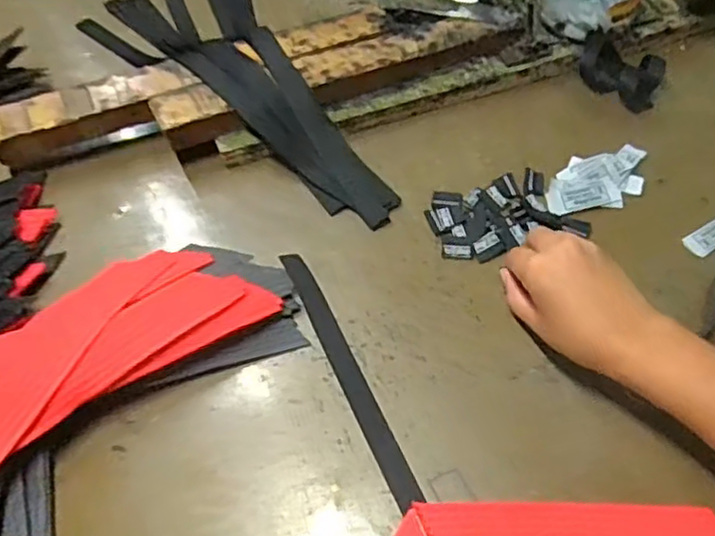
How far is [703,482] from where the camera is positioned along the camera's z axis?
36.6 cm

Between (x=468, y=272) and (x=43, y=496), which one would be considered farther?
(x=468, y=272)

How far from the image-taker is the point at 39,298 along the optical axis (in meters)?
0.493

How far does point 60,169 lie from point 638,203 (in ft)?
1.520

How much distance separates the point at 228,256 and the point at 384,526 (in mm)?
215

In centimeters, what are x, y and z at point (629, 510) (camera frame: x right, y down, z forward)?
(16.7, 15.0, 36.3)

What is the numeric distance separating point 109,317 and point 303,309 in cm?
11.8

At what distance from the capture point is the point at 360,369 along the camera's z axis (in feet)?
1.455

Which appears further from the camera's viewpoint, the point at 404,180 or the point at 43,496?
the point at 404,180

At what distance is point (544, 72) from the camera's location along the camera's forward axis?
0.590 m

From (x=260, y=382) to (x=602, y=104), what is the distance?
1.278 ft

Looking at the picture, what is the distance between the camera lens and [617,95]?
0.576 meters

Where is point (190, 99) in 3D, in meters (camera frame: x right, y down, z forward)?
(-0.121, -0.127, 0.549)

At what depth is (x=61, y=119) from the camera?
552 millimetres

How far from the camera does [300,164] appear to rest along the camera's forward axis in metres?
0.541

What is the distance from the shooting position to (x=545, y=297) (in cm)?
38.7

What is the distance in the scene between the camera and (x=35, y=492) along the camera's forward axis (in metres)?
0.413

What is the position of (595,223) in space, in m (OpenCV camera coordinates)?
(0.192, -0.036, 0.497)

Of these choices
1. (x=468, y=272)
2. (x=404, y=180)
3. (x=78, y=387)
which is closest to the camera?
(x=78, y=387)

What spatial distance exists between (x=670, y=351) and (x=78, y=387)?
1.152 ft

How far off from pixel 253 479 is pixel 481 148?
1.043 ft

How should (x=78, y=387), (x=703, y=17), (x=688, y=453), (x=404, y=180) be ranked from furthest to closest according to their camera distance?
(x=703, y=17) > (x=404, y=180) > (x=78, y=387) > (x=688, y=453)
